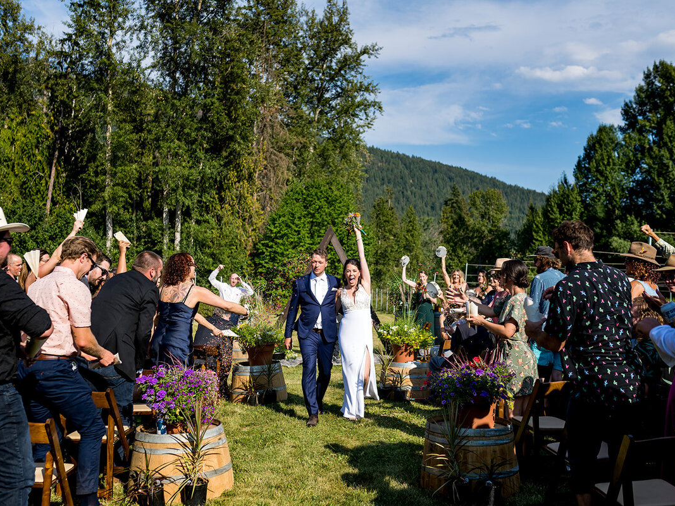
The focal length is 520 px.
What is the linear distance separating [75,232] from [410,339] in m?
4.97

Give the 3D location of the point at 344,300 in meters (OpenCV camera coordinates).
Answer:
(0.09, 0.62, 6.86)

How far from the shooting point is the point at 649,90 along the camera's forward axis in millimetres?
30394

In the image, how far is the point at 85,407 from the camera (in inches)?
151

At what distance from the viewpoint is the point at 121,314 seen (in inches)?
191

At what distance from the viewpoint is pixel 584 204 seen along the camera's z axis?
35355mm

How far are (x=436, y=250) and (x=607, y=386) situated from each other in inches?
225

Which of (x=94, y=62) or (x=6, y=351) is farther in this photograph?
(x=94, y=62)

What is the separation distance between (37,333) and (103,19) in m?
22.0

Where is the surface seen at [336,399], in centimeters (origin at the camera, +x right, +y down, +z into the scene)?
(-2, 229, 816)

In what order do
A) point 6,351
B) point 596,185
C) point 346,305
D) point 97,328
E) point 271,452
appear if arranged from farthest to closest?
point 596,185 > point 346,305 > point 271,452 > point 97,328 > point 6,351

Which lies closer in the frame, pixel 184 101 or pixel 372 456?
pixel 372 456

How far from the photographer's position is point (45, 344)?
3767 millimetres

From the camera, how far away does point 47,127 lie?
907 inches

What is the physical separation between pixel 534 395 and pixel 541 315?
73 cm

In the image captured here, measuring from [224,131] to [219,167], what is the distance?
5.35 feet

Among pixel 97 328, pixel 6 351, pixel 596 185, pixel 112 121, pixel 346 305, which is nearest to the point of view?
pixel 6 351

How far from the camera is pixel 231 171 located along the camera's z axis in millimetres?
23958

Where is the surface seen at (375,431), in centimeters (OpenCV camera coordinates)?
(47, 221, 650)

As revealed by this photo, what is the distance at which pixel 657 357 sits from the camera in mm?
4633

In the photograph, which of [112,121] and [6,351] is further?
[112,121]

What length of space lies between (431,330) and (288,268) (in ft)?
28.2

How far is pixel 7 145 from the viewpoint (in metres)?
23.9
